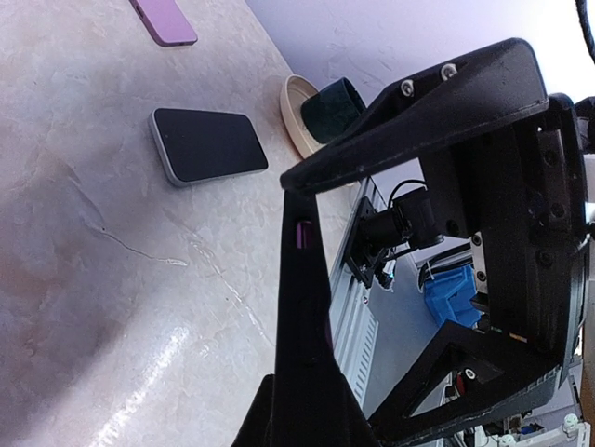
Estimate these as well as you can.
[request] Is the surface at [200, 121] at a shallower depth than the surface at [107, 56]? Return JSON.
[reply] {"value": false}
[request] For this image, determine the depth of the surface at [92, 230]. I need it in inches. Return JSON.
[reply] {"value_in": 7.0}
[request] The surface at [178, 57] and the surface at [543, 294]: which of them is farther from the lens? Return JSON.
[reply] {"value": "surface at [178, 57]"}
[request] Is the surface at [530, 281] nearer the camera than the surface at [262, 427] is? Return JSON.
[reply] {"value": false}
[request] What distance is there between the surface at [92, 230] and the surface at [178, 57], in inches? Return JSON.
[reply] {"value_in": 8.7}
